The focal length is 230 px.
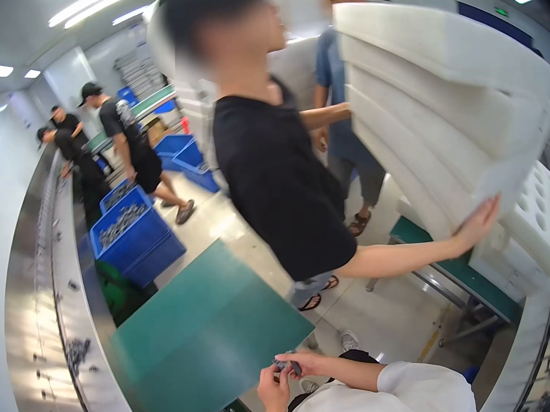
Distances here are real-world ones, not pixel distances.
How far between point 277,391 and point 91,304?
118.1 cm

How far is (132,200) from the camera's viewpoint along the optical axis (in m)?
1.589

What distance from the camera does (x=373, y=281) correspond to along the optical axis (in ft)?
4.311

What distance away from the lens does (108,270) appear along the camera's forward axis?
134.6 centimetres

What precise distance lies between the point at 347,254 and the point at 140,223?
4.714ft

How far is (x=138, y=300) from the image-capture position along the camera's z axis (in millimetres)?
1609

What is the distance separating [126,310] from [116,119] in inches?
62.82

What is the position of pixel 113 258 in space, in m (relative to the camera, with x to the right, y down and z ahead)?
(-1.151, 0.374, 1.328)

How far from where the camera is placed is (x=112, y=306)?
1.461m

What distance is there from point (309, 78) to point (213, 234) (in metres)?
1.373

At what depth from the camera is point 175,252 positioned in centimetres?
169.5

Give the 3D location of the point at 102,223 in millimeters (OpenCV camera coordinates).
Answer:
(-1347, 130, 1442)

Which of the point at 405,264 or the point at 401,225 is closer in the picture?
the point at 405,264

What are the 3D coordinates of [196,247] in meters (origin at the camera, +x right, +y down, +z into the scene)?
(-0.633, 0.337, 1.771)

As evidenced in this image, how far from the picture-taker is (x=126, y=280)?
4.840 feet

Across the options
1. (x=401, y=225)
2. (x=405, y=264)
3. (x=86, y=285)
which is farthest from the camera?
(x=86, y=285)

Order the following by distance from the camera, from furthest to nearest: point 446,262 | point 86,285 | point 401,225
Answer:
point 86,285 > point 401,225 > point 446,262

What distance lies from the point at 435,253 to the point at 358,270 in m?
0.177

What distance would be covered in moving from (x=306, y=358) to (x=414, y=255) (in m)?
0.338

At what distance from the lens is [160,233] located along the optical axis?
4.986 ft

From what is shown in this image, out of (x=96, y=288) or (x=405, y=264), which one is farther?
(x=96, y=288)

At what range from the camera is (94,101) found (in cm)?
113.1
